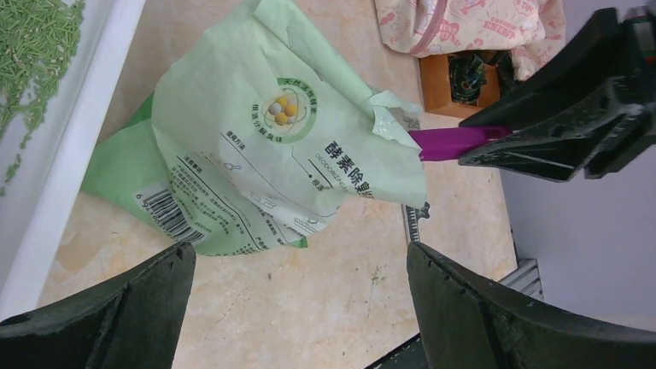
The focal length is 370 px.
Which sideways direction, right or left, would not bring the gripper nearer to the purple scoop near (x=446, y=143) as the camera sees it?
left
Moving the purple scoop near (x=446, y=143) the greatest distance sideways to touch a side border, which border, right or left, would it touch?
left
